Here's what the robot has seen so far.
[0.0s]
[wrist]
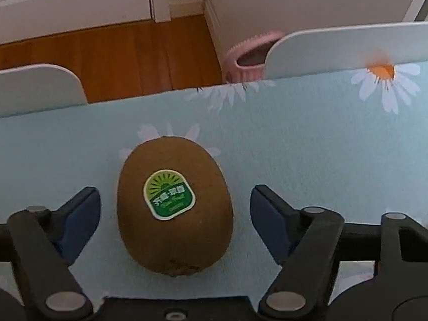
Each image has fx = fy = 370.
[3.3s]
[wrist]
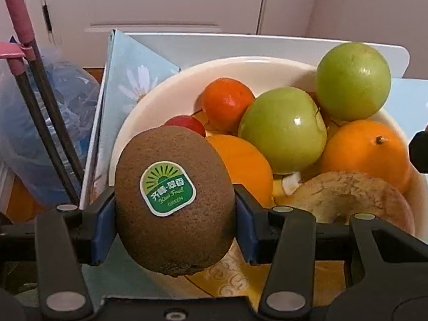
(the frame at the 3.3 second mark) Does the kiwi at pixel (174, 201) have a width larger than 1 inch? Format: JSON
{"result": true}
